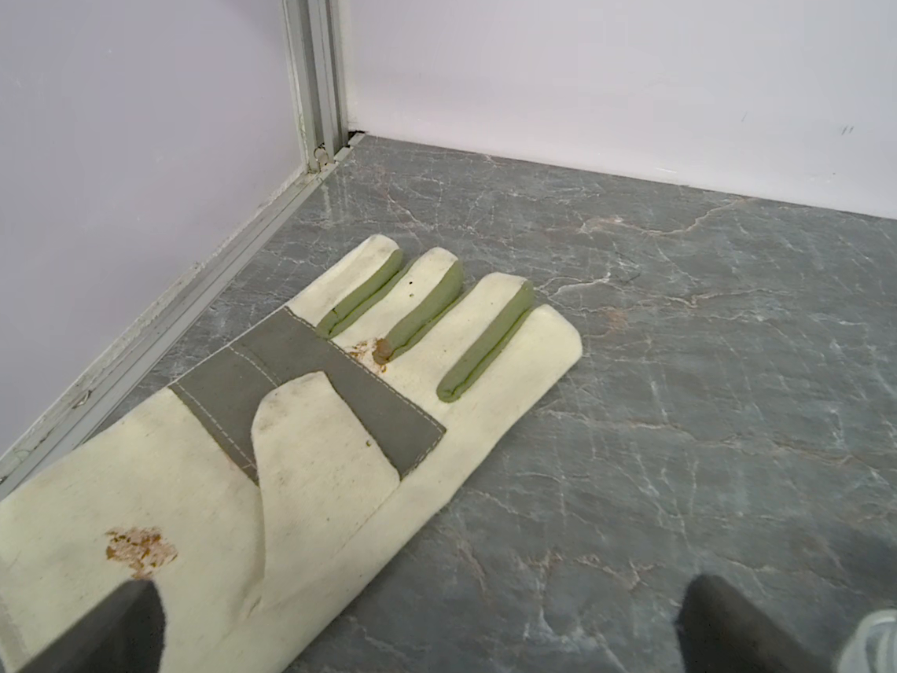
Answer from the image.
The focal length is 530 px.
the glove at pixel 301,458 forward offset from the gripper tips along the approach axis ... 110 millimetres
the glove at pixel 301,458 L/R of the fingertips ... Left
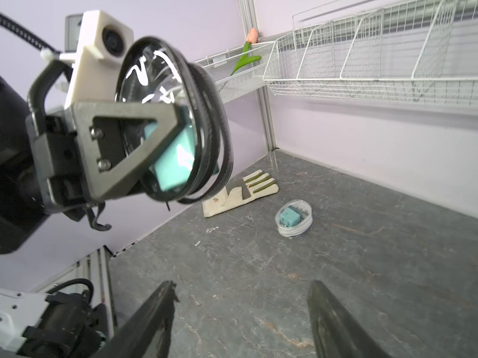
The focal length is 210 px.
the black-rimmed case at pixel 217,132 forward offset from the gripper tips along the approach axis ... 60 millimetres
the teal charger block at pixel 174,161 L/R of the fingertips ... Left
